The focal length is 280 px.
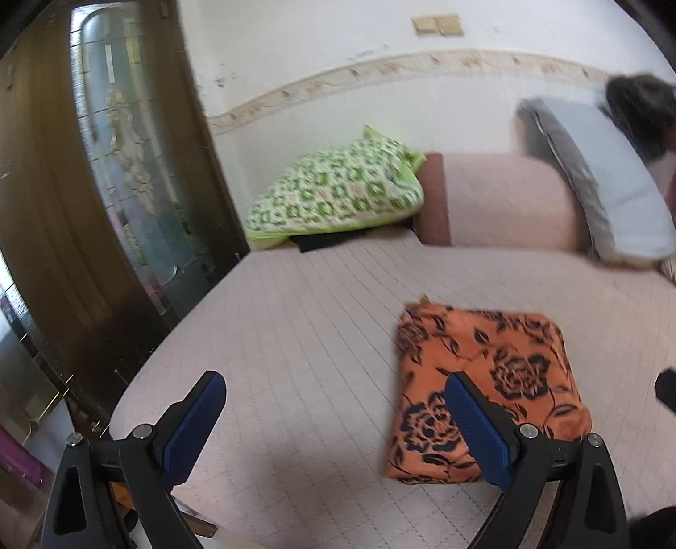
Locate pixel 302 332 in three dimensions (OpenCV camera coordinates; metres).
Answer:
(-0.064, 0.105, 0.487)

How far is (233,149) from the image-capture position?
108.5 centimetres

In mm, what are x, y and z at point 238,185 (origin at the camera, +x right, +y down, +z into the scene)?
(-466, -426, 1184)

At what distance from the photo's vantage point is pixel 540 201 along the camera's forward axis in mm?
560

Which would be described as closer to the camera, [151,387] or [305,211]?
[151,387]

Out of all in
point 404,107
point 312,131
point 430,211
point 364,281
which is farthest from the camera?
point 312,131

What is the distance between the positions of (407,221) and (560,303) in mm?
474

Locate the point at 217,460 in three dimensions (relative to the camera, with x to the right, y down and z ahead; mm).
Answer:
(-166, 251, 282)

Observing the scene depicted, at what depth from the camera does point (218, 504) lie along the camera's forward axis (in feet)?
0.737

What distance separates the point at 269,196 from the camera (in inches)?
27.60

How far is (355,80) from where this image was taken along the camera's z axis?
799 millimetres

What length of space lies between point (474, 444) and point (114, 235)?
1.038m

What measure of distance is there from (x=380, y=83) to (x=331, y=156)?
0.449 metres

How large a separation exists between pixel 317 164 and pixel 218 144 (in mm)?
762

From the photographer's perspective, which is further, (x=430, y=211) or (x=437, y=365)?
(x=430, y=211)

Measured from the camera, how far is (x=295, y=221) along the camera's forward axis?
66.9 centimetres

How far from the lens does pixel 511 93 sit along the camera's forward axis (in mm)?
640

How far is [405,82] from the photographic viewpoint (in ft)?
2.474

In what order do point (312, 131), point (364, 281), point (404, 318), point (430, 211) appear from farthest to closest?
1. point (312, 131)
2. point (430, 211)
3. point (364, 281)
4. point (404, 318)

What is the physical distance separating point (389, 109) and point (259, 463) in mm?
1030

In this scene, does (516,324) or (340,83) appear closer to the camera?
(516,324)

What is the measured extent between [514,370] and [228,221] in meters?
1.287

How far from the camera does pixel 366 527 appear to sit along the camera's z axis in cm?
19.1
